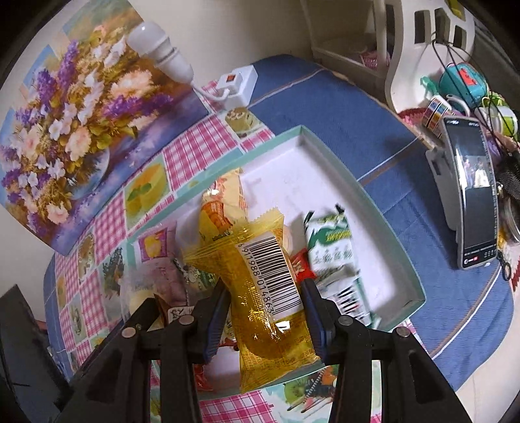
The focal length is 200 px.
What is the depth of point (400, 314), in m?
0.14
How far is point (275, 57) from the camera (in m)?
0.35
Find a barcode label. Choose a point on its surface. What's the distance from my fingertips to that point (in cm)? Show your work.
Where the fingertips would meet: pixel (264, 284), depth ≈ 12.9 cm
Barcode label: pixel (269, 293), depth ≈ 10.2 cm
Ahead = object depth - fingertip depth = 10.2 - 12.9 = -2.7 cm
Right of the fingertips ≈ 0.2 cm
Down from the fingertips ≈ -0.3 cm
Straight-line distance = √(ahead² + right² + down²) = √((-2.7)² + 0.2² + (-0.3)²) = 2.7 cm
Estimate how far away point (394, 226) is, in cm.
17.8
